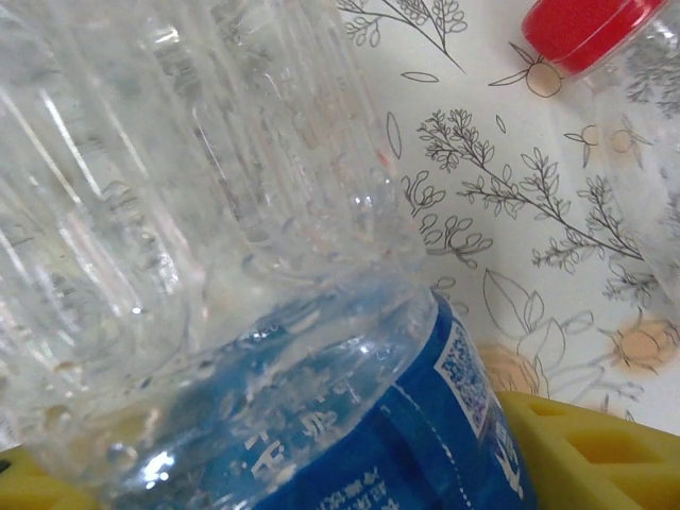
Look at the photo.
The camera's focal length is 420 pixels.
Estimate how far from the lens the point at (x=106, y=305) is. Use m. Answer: 0.136 meters.
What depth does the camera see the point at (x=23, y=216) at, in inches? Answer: 5.2 inches.
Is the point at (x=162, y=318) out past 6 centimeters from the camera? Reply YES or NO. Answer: YES.
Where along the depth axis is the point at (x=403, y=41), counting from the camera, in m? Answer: 0.122 meters.
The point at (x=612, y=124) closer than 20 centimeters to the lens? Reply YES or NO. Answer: YES.
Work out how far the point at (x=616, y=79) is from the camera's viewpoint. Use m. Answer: 0.123 meters.
